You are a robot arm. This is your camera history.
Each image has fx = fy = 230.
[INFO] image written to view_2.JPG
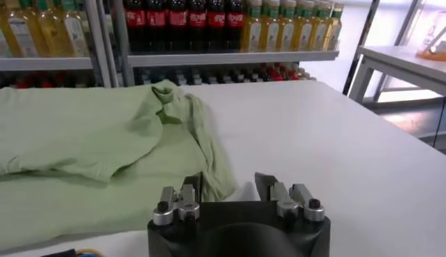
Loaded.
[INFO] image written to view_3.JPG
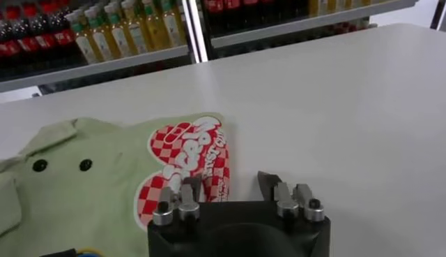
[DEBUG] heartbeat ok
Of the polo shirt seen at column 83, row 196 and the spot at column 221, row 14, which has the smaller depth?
the polo shirt seen at column 83, row 196
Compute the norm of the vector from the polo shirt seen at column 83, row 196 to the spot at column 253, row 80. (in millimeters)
312 mm
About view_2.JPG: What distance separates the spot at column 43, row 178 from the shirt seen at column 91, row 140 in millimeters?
63 mm
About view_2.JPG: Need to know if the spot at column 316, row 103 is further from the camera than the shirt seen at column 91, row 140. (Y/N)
Y
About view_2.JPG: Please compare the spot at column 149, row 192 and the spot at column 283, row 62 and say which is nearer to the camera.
the spot at column 149, row 192
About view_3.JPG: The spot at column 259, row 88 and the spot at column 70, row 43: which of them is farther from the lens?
the spot at column 70, row 43
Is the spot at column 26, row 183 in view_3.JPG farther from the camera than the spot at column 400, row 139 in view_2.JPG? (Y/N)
N
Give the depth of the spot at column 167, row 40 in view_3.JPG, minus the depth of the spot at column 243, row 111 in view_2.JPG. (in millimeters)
594 mm
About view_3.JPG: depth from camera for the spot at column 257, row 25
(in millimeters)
960 mm
